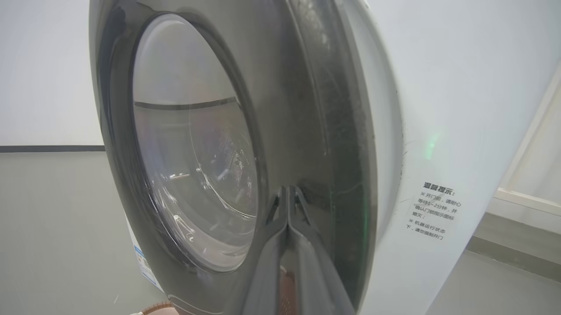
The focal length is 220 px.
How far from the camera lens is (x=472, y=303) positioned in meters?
0.59
